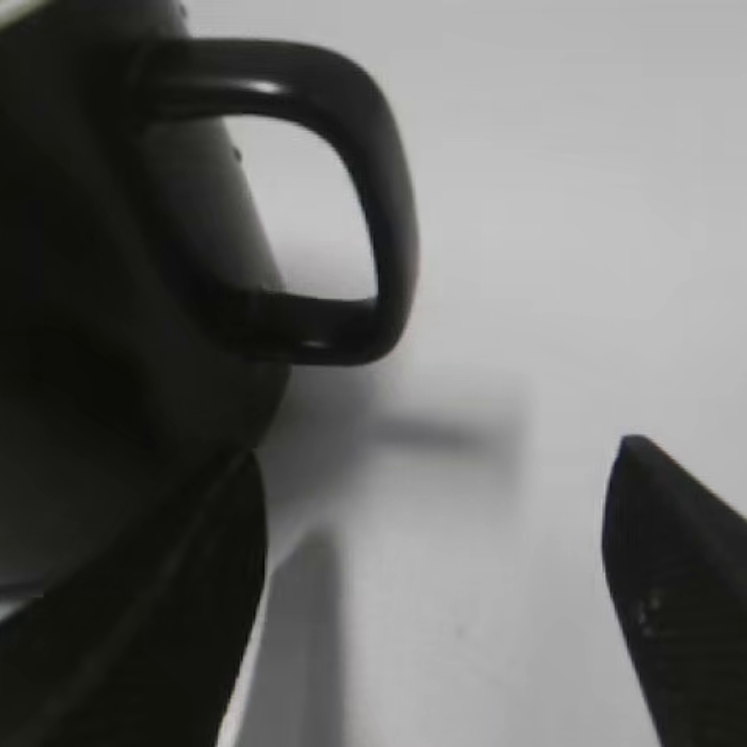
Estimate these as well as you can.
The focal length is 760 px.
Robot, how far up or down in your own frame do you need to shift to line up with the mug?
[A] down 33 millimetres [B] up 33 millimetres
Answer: B
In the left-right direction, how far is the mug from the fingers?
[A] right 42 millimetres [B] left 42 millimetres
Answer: B
